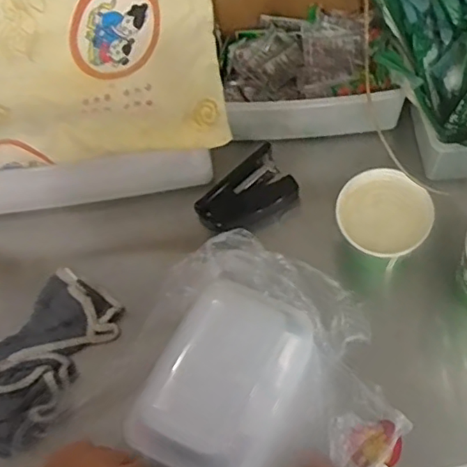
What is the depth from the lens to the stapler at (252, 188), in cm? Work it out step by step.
Edge pixels: (209, 230), (279, 172)
True size across the view ≈ 11.4 cm
Size in pixels = √((279 − 209)² + (230 − 172)²) = 91 px
Focal length ≈ 540 px
Distance = focal length × true size ÷ size in pixels = 540 × 11.4 ÷ 91 = 67.6 cm
